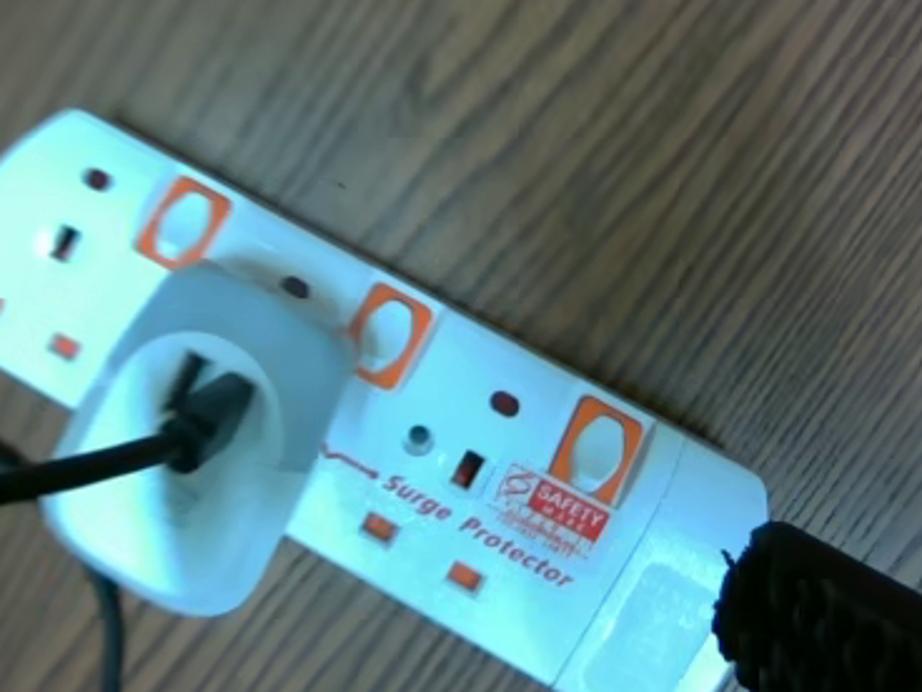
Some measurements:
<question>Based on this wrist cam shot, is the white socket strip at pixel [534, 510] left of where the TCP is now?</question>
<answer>No</answer>
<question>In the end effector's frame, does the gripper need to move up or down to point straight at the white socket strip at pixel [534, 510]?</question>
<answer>down</answer>
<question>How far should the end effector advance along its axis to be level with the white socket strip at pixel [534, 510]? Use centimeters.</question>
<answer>7.1</answer>
